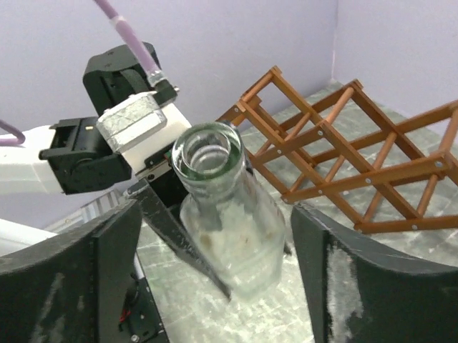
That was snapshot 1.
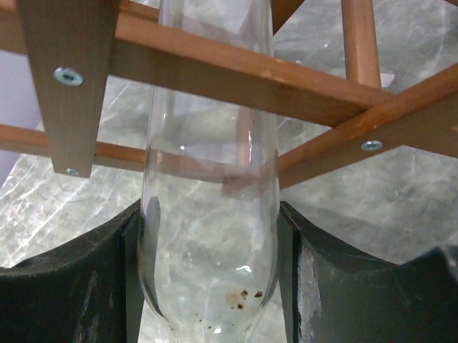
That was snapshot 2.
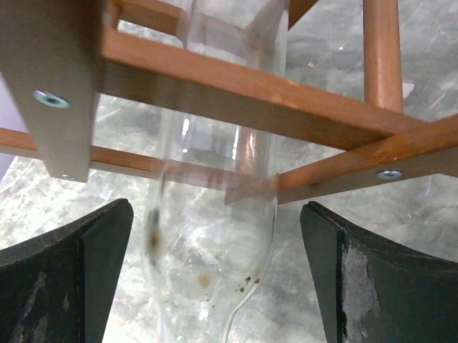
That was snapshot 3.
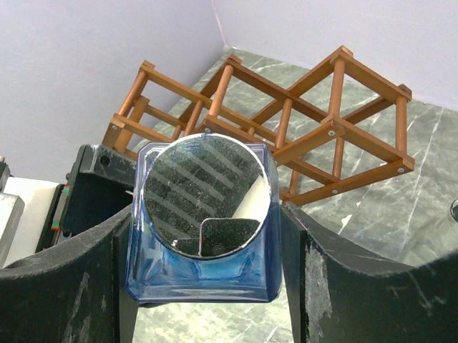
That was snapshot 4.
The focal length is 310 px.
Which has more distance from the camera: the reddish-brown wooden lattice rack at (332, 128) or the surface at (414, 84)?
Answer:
The surface at (414, 84).
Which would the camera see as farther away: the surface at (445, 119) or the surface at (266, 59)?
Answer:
The surface at (266, 59).
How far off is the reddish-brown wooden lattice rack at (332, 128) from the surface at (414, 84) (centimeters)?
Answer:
35.2 centimeters.
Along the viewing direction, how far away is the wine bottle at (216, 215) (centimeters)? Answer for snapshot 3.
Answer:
12.6 centimeters.
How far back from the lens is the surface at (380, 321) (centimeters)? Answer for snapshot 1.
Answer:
6.4 centimeters.
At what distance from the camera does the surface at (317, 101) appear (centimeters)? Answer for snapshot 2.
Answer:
10.9 centimeters.
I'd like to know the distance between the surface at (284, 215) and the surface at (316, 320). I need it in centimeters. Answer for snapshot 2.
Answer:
5.0 centimeters.
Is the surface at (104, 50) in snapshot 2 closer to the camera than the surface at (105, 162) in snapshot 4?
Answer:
Yep.
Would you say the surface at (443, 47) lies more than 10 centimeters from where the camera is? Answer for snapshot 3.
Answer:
Yep.
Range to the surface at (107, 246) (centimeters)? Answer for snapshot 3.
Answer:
12.0 centimeters.
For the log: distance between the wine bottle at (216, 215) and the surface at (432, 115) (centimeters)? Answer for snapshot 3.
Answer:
14.7 centimeters.
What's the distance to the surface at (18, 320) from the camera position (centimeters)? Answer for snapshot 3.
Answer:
7.1 centimeters.
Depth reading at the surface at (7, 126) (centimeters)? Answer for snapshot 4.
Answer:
56.2 centimeters.
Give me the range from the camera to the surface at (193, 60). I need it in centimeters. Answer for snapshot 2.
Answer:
9.0 centimeters.
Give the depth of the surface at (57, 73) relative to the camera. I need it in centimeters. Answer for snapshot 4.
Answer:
58.8 centimeters.
